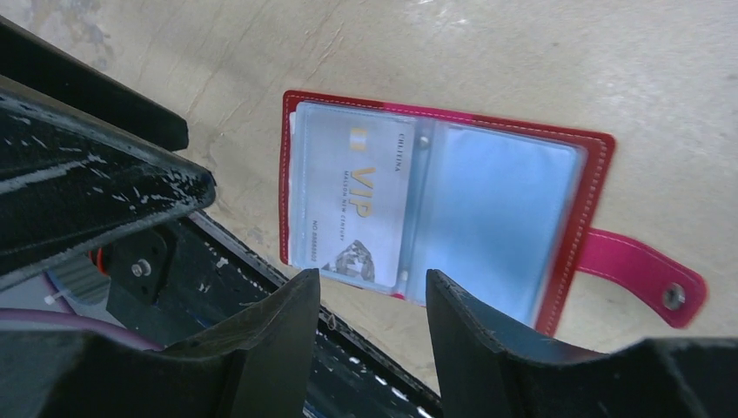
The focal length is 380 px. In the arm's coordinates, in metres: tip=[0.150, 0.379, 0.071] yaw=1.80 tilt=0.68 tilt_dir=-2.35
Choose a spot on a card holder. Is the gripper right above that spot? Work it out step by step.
Card holder: pixel (444, 200)
Where the gripper would land: (410, 244)
Error right in the picture ≈ 0.017 m
Error up in the picture ≈ 0.024 m
Picture right, in the arm's axes = (cos(yaw), sin(yaw)) = (cos(1.80), sin(1.80)) = (-0.227, 0.974)
Picture up, in the arm's axes = (-sin(yaw), cos(yaw)) = (-0.974, -0.227)
Move = error right × picture right + error up × picture up = 0.017 × (-0.227, 0.974) + 0.024 × (-0.974, -0.227) = (-0.027, 0.011) m
New position = tip + move = (0.150, 0.379) + (-0.027, 0.011) = (0.123, 0.390) m
Distance to move = √((-0.027)² + 0.011²) = 0.029 m
Lined up (within 0.02 m)? 0.029 ≥ 0.02, so no
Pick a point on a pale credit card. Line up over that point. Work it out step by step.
Pale credit card: pixel (357, 210)
Where the gripper would land: (410, 244)
Error right in the picture ≈ -0.028 m
Error up in the picture ≈ 0.015 m
Picture right, in the arm's axes = (cos(yaw), sin(yaw)) = (cos(1.80), sin(1.80)) = (-0.227, 0.974)
Picture up, in the arm's axes = (-sin(yaw), cos(yaw)) = (-0.974, -0.227)
Move = error right × picture right + error up × picture up = -0.028 × (-0.227, 0.974) + 0.015 × (-0.974, -0.227) = (-0.008, -0.031) m
New position = tip + move = (0.150, 0.379) + (-0.008, -0.031) = (0.142, 0.348) m
Distance to move = √((-0.008)² + (-0.031)²) = 0.032 m
Lined up before moving (within 0.02 m)? 0.032 ≥ 0.02, so no
